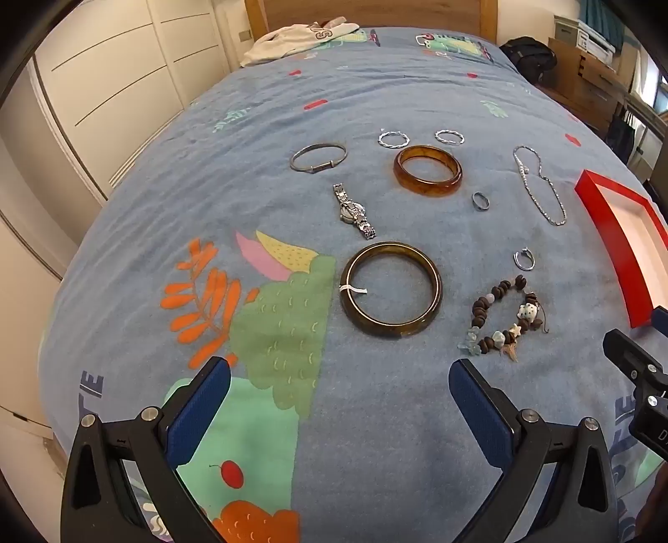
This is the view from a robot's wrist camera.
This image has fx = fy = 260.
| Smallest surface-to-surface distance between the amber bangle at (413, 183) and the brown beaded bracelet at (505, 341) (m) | 0.104 |
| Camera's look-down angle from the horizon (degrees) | 57 |
